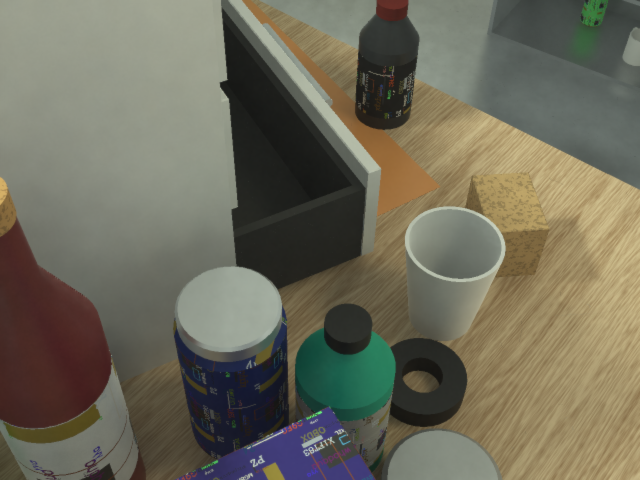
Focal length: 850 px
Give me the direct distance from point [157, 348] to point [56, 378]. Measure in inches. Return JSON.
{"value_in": 8.3}

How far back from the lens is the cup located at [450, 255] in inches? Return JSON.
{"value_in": 28.1}

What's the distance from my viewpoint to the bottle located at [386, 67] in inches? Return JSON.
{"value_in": 32.4}

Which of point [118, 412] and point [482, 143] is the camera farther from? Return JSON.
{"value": "point [482, 143]"}

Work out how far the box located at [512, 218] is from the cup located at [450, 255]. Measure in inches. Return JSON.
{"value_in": 2.4}

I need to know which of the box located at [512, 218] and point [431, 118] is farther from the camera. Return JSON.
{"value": "point [431, 118]"}

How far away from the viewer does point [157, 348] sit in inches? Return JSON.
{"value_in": 26.4}

